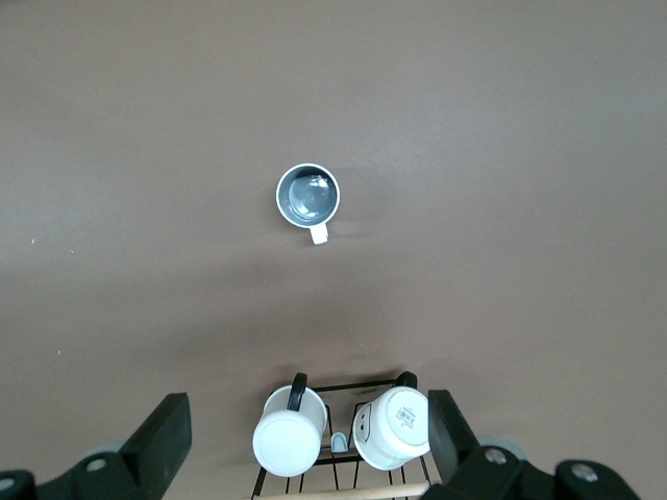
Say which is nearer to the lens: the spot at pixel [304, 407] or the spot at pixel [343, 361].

the spot at pixel [304, 407]

